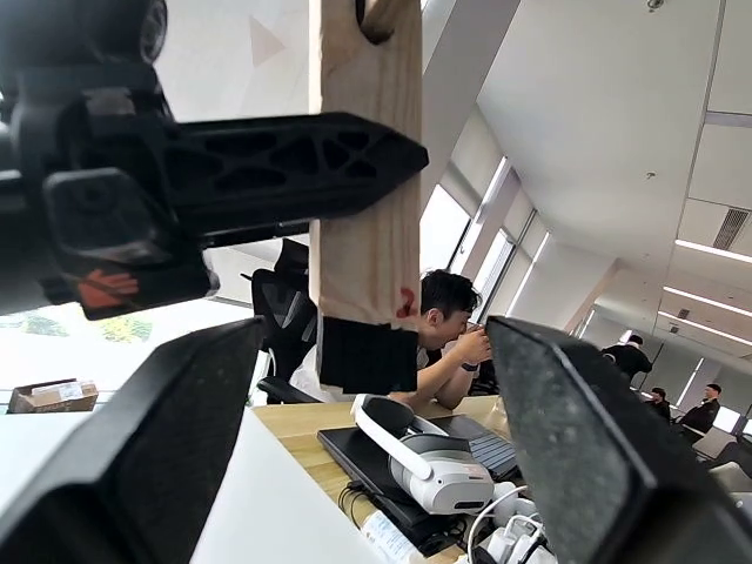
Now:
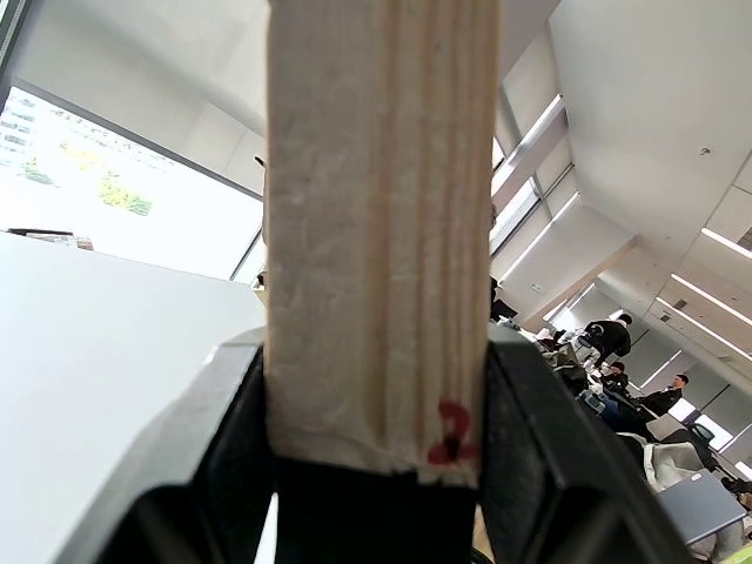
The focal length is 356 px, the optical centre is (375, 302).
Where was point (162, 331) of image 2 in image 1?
hidden
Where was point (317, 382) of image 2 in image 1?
moved
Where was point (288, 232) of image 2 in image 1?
moved
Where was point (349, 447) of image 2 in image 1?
moved
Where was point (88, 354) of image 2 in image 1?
hidden
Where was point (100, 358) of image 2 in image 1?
hidden
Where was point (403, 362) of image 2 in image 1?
moved
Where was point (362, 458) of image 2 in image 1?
moved
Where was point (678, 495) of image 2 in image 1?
hidden
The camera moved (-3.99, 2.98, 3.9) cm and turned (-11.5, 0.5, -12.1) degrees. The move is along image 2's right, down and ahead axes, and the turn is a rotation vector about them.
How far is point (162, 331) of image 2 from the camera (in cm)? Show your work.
Match in image 1: hidden, so can't triangulate
Estimated depth ≈ 42.9 cm
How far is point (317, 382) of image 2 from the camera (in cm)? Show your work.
Match in image 1: it moved, so can't triangulate
Estimated depth ≈ 6.8 cm
